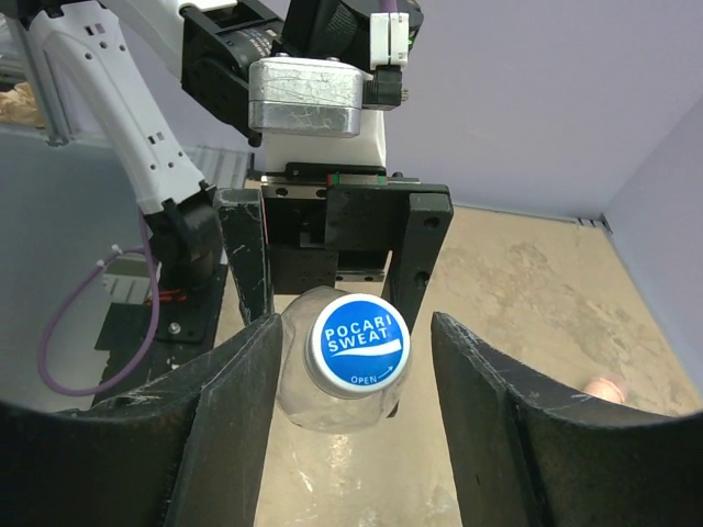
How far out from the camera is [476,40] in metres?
0.64

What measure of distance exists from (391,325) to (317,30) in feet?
0.56

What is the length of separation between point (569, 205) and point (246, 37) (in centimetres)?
81.0

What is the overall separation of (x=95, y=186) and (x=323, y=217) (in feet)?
1.86

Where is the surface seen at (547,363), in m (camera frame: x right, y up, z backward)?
(0.269, -0.135, -0.616)

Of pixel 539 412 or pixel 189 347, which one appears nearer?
pixel 539 412

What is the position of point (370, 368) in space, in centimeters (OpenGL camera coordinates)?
(0.3, -2.8, -12.3)

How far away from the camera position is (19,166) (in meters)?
0.64

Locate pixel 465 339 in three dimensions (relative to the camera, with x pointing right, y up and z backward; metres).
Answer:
(0.028, -0.018, -0.114)

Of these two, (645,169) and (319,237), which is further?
(645,169)

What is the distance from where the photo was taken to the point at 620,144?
0.79 m

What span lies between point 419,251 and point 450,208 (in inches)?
1.07

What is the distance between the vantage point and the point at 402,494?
0.46 meters

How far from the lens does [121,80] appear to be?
1.337 ft

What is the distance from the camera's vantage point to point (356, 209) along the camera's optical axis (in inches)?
8.56

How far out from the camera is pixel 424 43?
0.64 meters

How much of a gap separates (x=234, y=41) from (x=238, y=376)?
25.1 centimetres

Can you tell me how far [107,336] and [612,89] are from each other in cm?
83.3

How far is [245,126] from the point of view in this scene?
0.28 metres

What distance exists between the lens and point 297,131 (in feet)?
0.53

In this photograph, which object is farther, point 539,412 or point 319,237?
point 319,237

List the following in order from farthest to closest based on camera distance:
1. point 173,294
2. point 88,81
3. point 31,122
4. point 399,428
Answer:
point 31,122
point 173,294
point 399,428
point 88,81

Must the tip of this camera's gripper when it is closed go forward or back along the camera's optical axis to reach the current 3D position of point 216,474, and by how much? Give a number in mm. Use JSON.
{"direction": "back", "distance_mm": 65}

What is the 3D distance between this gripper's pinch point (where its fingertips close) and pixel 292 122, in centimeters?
7.6

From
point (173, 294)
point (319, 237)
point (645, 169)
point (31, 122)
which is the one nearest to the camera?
point (319, 237)

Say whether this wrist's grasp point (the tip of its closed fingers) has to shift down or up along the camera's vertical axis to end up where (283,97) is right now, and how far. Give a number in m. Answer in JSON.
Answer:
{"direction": "up", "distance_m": 0.080}

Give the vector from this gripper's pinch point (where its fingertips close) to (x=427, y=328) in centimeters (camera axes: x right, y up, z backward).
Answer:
(9.7, -6.5, -46.2)
